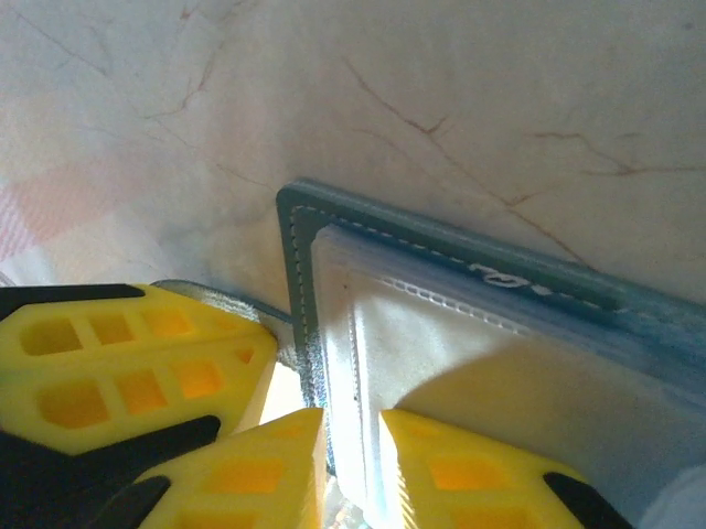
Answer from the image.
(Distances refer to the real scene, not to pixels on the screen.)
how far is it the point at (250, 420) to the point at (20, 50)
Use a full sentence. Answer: The distance from the point at (250, 420) to the point at (20, 50) is 12.2 cm.
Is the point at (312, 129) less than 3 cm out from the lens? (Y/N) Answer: N
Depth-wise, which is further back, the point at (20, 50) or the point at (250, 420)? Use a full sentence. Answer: For the point at (20, 50) versus the point at (250, 420), the deeper object is the point at (20, 50).
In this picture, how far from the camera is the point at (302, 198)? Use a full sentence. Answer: The camera depth at the point at (302, 198) is 7.9 cm.
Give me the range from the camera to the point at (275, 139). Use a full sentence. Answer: From the viewpoint of this photo, the point at (275, 139) is 7.9 cm away.
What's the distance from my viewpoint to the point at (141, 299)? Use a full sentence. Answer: The camera is separated from the point at (141, 299) by 10.6 cm.
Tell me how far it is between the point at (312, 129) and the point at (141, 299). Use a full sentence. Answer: distance from the point at (312, 129) to the point at (141, 299) is roughly 6.4 cm
